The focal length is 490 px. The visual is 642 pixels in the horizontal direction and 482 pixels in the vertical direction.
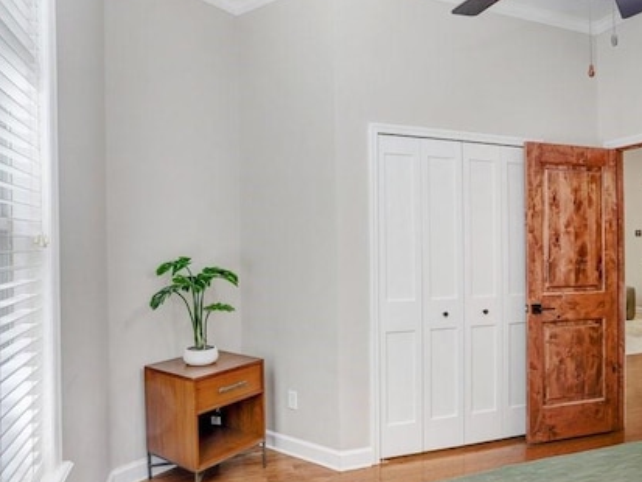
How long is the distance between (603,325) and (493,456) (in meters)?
1.27

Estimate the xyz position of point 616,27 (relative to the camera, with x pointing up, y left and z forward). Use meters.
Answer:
(1.57, -2.16, 3.35)

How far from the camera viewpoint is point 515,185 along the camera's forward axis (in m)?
3.37

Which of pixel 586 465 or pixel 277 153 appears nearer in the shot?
pixel 586 465

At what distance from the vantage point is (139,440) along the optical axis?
3.01m

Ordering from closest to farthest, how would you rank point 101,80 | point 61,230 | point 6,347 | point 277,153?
1. point 6,347
2. point 61,230
3. point 101,80
4. point 277,153

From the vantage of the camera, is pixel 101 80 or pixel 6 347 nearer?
pixel 6 347

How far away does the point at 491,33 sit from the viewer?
130 inches

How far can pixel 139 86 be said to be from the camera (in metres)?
3.05

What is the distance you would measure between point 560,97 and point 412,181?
1403 millimetres

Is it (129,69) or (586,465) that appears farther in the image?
(129,69)

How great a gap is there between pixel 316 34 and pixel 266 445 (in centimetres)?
271

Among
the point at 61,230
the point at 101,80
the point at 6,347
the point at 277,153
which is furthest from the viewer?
the point at 277,153

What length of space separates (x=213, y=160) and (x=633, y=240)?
8.41 meters

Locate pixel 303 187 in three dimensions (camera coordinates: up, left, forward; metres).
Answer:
(0.34, 0.10, 3.15)

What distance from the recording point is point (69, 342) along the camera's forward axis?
2005 millimetres

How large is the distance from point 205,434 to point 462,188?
228 centimetres

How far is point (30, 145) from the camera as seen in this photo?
66.5 inches

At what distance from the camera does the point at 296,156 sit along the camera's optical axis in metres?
3.19

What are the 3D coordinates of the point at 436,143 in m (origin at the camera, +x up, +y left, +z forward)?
(0.65, -0.77, 3.18)

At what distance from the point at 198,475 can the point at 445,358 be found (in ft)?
5.32

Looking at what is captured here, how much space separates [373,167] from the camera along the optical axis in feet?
10.0

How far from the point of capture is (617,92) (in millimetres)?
3378
